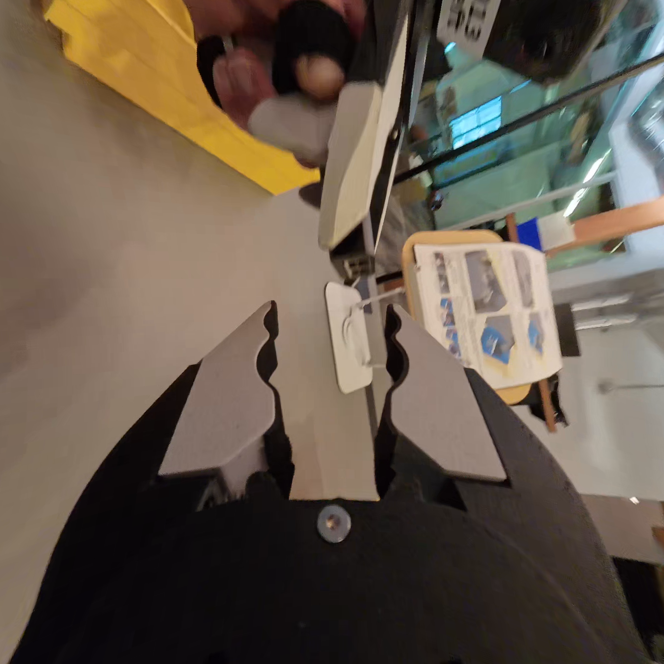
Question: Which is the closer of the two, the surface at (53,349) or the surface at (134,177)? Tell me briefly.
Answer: The surface at (53,349), I think.

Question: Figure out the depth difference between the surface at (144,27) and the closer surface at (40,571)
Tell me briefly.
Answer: Just about 3.9 cm.

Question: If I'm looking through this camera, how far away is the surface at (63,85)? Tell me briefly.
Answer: The camera is 23.4 cm from the surface at (63,85).

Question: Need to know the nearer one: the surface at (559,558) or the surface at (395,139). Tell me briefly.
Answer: Going with the surface at (559,558).

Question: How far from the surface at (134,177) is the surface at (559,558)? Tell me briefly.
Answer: That's roughly 37.5 cm.

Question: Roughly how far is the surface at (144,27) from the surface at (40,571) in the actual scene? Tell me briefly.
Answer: Roughly 39.4 cm in a straight line.

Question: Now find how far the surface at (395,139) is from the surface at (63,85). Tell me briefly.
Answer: About 28.6 cm, straight-line.

